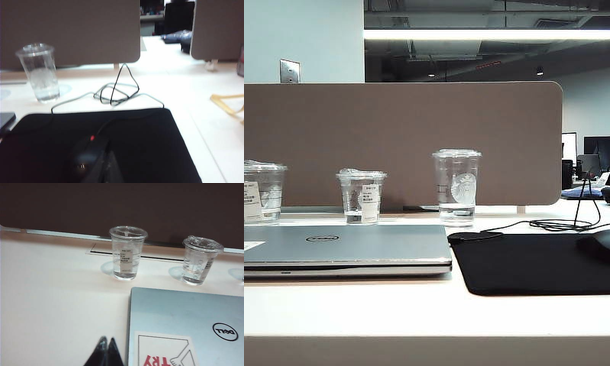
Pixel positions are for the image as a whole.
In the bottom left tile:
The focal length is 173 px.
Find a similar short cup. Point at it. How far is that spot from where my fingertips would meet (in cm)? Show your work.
Where the fingertips would meet: pixel (108, 344), depth: about 9.5 cm
Similar short cup: pixel (127, 254), depth: about 41.3 cm
Ahead = object depth - fingertip depth = 41.3 - 9.5 = 31.8 cm
Right of the fingertips: about 1.4 cm
Down from the fingertips: about -8.8 cm
Total distance = sqrt(ahead^2 + right^2 + down^2) = sqrt(31.8^2 + 1.4^2 + (-8.8)^2) = 33.0 cm
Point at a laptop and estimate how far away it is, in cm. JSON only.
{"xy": [183, 312], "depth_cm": 33.1}
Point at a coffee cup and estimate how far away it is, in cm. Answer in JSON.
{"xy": [200, 261], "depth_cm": 42.3}
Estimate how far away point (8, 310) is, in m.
0.328
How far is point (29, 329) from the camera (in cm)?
29.3
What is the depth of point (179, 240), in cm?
69.3
